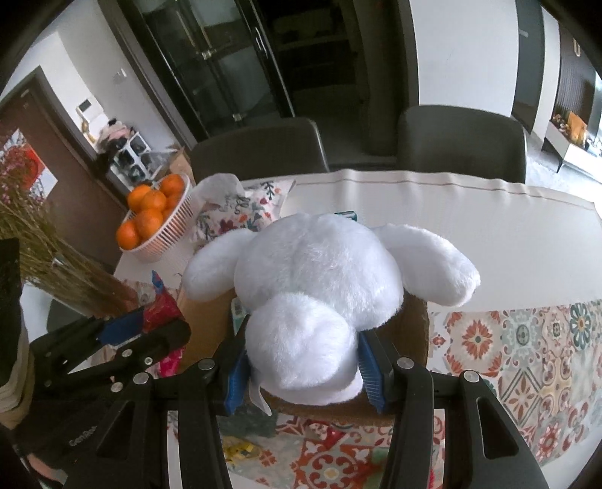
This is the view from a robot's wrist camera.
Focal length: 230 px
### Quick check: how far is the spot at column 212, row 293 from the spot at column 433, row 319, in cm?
28.5 cm

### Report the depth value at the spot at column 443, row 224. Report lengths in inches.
13.6 in

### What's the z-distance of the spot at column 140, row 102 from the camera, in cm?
100.5 cm

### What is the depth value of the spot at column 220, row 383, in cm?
6.9 cm

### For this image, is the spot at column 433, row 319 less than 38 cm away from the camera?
Yes

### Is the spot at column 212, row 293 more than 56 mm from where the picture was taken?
Yes

